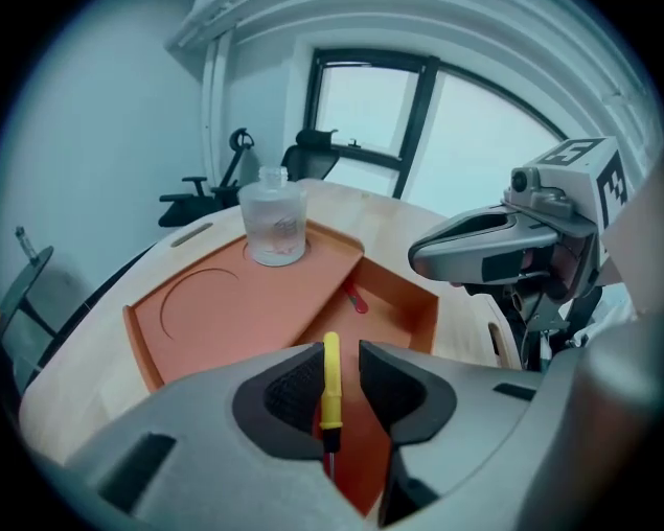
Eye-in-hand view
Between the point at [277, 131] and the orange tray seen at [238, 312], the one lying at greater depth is the point at [277, 131].
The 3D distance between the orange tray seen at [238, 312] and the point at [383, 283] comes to 178 millimetres.
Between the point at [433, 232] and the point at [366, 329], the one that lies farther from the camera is the point at [366, 329].
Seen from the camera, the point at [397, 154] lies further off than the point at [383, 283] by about 811 millimetres.
